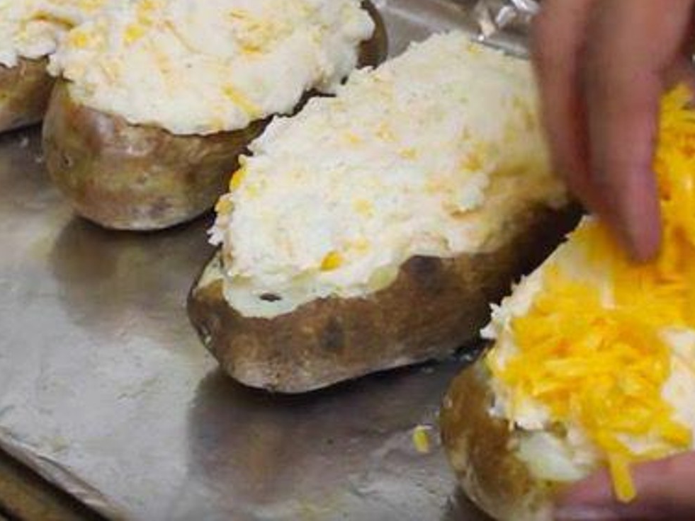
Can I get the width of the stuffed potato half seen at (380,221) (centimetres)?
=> roughly 7.9 cm
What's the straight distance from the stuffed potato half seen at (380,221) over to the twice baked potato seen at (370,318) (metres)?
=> roughly 0.027 m
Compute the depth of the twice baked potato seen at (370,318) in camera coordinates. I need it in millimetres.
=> roughly 723 mm
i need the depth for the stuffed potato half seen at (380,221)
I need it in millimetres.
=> roughly 727 mm
